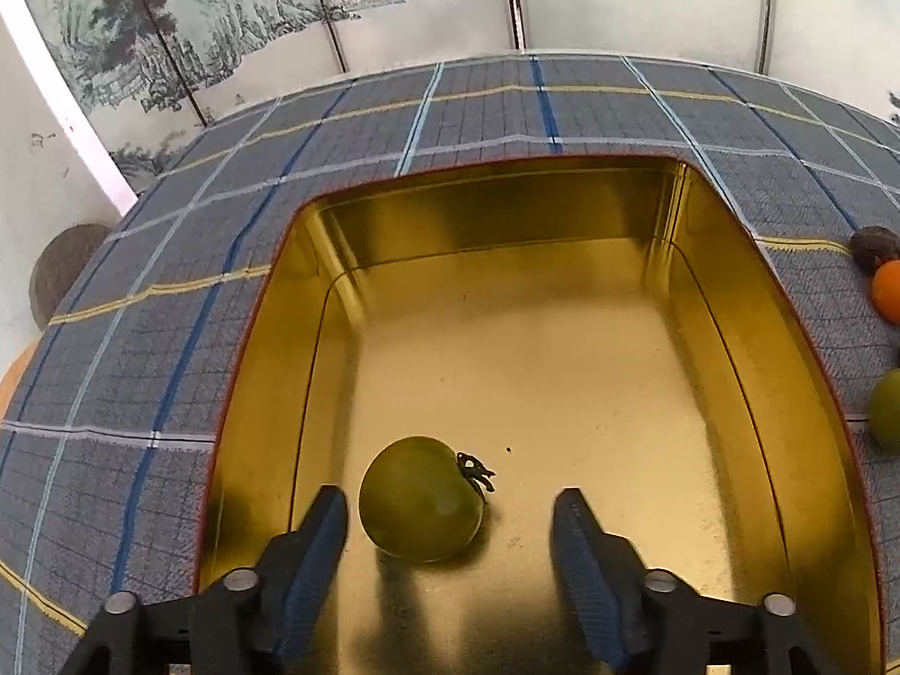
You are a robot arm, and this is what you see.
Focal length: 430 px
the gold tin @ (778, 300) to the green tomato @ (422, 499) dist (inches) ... 5.0
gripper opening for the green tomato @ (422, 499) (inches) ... 1.4
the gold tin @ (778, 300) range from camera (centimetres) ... 10.7
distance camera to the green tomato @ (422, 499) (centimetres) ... 11.3
